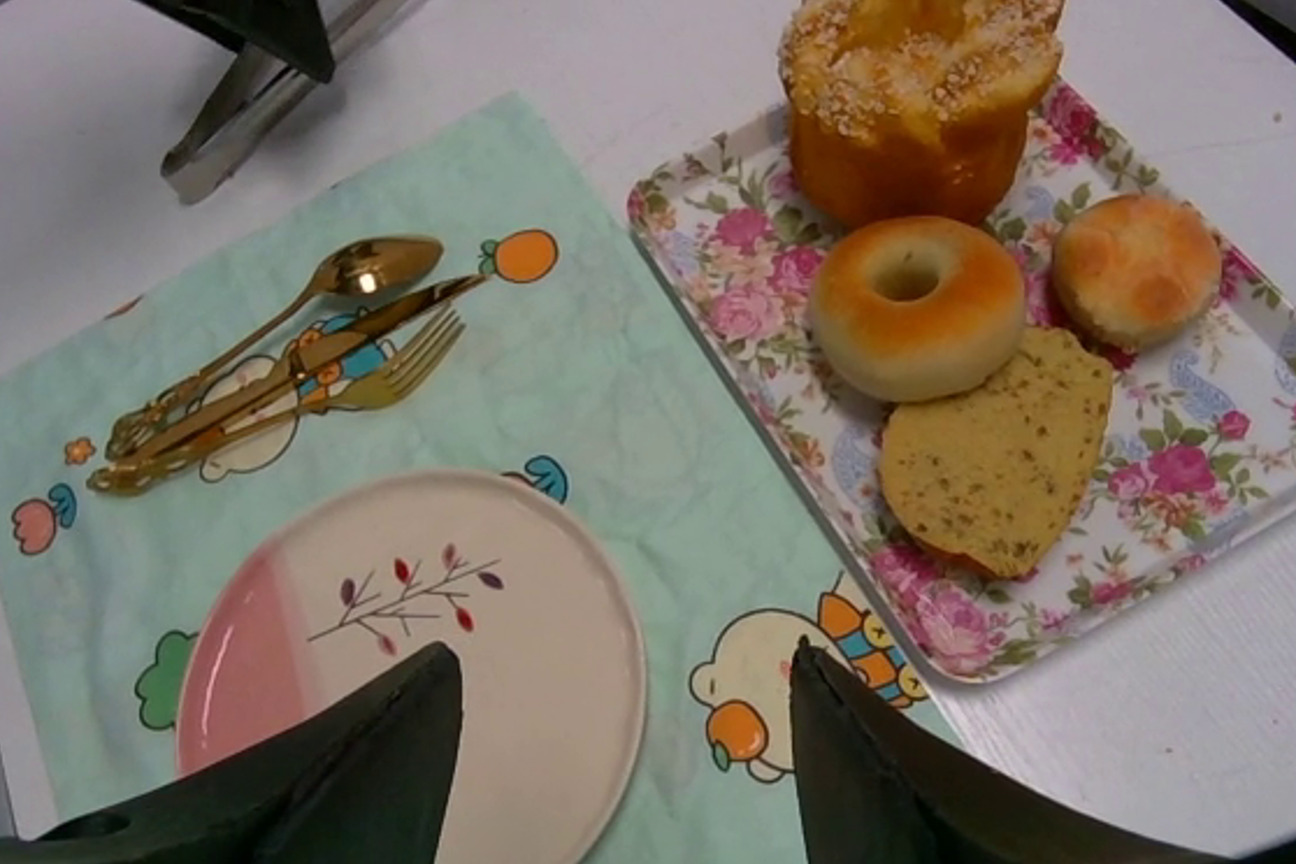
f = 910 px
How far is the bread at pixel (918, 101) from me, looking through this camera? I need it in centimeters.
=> 35.7 cm.
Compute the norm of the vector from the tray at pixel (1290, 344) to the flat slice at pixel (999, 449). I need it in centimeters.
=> 13.9 cm.
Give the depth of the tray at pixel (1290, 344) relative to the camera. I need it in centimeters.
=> 37.9 cm.
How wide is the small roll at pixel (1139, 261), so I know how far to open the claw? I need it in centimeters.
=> 6.6 cm.
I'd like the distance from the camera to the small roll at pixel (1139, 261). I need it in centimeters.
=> 36.7 cm.
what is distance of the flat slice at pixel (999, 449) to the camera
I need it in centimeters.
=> 36.2 cm.
